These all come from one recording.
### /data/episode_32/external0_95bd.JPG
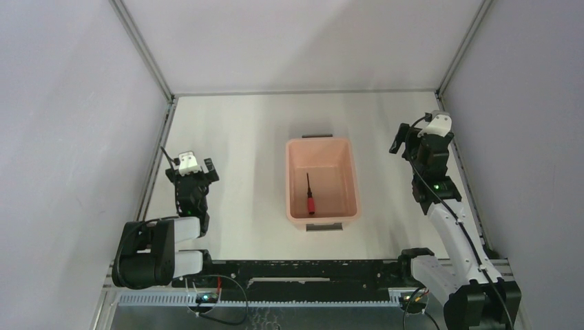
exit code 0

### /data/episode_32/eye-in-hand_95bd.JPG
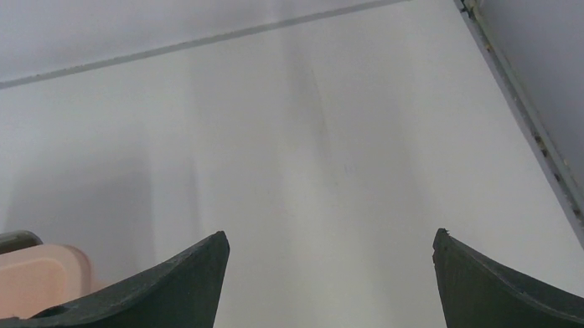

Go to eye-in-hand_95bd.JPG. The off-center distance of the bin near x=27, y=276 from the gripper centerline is 8.3 inches left.
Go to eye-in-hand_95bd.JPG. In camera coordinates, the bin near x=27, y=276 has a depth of 9.8 inches.
